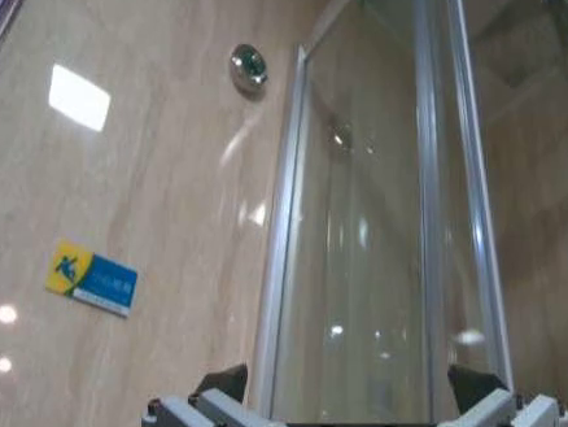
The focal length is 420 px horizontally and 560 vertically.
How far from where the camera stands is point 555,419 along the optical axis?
13.2 centimetres

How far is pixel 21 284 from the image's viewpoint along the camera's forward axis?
62.5 cm

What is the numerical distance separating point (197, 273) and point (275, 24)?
57.4 cm

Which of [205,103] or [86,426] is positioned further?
[205,103]

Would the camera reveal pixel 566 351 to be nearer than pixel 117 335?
No

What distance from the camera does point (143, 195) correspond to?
0.76 m

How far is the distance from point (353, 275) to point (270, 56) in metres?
0.54

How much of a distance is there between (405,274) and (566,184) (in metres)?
0.92

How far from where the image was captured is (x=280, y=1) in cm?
114.4

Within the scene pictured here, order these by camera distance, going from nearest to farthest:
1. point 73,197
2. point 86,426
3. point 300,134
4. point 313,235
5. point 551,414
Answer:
point 551,414
point 86,426
point 73,197
point 313,235
point 300,134

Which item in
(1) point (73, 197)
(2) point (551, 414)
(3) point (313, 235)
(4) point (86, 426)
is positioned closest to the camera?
(2) point (551, 414)

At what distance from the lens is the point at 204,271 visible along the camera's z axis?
77.2 cm

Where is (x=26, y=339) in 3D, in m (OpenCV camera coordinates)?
(-0.349, 0.130, 0.606)

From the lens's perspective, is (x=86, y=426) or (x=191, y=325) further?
(x=191, y=325)

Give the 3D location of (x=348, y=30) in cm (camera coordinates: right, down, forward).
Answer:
(14.7, -31.0, 96.3)

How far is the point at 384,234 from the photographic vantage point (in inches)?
25.55

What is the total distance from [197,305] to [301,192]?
0.29 m

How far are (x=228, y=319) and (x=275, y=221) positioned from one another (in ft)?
0.63

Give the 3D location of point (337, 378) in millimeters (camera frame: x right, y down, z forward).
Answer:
(83, 190, 636)

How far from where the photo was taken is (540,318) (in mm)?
1125

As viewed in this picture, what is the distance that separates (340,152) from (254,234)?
21.5cm

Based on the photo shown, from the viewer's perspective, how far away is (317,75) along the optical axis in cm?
102.7

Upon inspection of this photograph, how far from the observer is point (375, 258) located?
2.131ft
